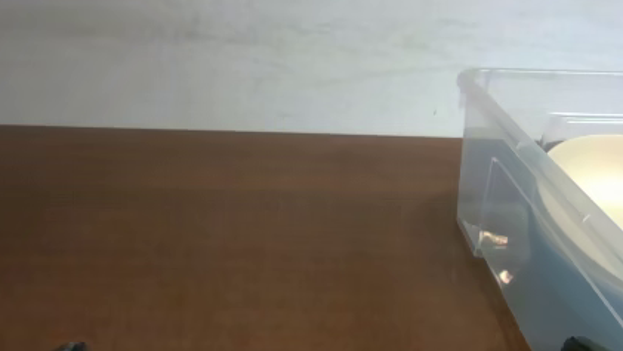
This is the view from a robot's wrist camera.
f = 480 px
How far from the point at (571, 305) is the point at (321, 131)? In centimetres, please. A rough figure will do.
42 cm
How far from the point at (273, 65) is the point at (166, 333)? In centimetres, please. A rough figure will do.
36 cm
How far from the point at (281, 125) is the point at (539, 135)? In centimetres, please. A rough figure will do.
32 cm
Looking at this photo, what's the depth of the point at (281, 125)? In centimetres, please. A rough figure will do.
63 cm
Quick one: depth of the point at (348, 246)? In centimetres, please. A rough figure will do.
42 cm
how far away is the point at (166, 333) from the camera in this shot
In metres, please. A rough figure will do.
0.33 m
